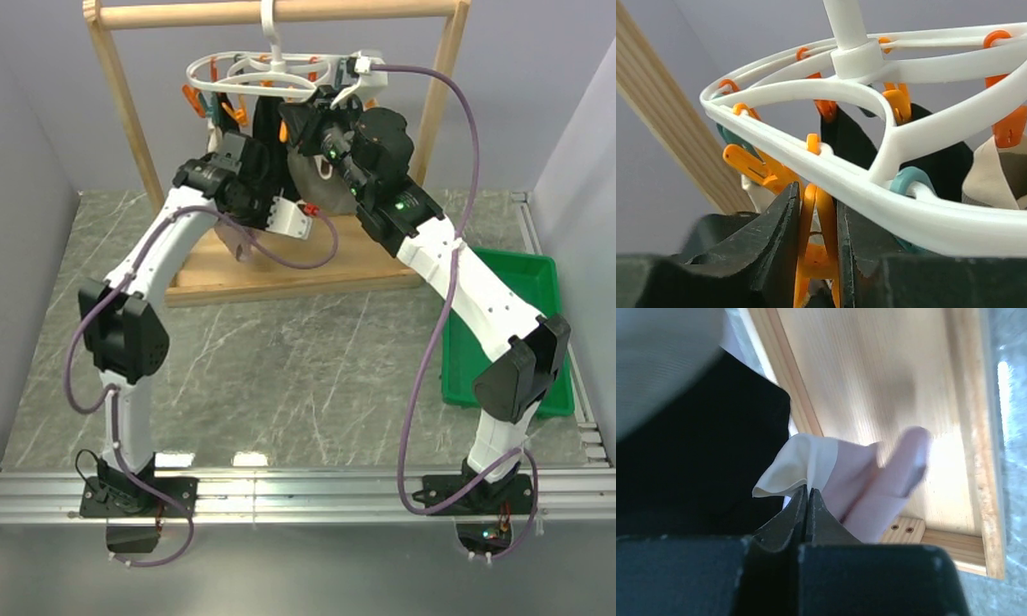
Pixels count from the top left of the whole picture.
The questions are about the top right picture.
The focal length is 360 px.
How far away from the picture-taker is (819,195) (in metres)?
0.13

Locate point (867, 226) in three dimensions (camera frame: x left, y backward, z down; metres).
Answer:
(-0.013, -0.097, 0.020)

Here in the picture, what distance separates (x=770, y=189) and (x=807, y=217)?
0.09 meters

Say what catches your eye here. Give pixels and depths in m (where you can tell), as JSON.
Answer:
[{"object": "white oval hanger", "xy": [942, 215]}, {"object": "orange plastic peg", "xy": [810, 270], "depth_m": 0.136}]

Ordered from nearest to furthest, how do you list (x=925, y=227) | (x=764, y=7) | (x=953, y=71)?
(x=925, y=227), (x=953, y=71), (x=764, y=7)

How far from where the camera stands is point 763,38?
60.4cm

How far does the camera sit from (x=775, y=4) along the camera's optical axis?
544 millimetres

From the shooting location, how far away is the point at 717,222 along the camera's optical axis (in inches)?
7.91

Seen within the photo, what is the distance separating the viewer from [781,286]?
0.273 feet

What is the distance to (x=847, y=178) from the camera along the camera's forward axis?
0.11 meters

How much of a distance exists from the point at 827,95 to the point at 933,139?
0.254 feet

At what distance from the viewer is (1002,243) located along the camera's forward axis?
75 mm

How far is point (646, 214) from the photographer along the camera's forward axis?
66.5 centimetres

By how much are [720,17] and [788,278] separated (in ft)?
2.02

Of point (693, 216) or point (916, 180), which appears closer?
point (916, 180)

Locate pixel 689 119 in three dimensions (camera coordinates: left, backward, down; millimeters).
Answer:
(136, -371, -36)

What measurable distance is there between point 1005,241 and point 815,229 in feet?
0.27

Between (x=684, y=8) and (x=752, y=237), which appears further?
(x=684, y=8)
